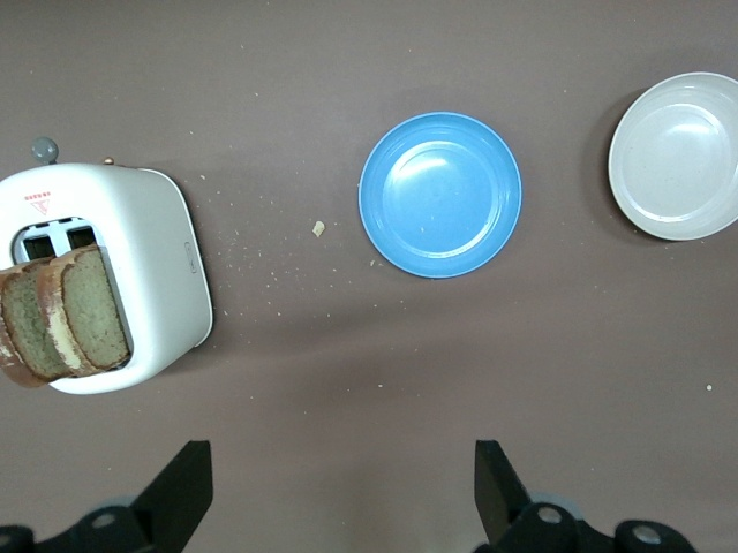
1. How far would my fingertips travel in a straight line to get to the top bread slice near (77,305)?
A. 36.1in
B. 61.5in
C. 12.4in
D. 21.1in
C.
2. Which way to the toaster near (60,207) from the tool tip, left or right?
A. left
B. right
A.
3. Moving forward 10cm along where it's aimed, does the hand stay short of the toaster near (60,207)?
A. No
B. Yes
B.
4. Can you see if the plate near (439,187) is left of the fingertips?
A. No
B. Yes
A.
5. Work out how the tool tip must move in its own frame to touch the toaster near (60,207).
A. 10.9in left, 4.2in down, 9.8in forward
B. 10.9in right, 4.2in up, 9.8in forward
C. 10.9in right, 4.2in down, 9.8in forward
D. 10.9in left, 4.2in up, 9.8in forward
D.
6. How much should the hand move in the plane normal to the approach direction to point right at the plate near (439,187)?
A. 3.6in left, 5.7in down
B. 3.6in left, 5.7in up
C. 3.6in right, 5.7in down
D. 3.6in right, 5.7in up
D.
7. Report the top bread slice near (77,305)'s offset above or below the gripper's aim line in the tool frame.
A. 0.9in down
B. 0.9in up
B.
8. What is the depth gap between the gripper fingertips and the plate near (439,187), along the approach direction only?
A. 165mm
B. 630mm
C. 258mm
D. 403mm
D.
